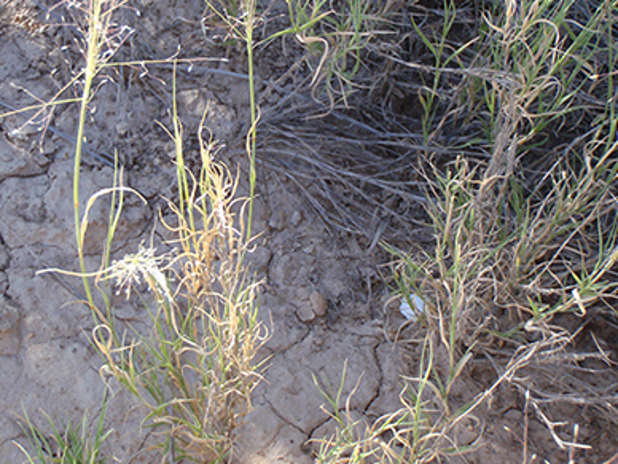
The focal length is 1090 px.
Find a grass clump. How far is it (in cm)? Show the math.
Pixel: (188, 321)
Edges: (185, 461), (201, 142)
Size in the image = sqrt((201 - 185)^2 + (461 - 142)^2) = 319 px
True size ≈ 21.0 cm
Depth = focal length * true size / size in the image = 1090 * 21.0 / 319 = 71.8 cm
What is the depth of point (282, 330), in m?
0.837
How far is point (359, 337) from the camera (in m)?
0.839
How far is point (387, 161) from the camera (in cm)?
91.4
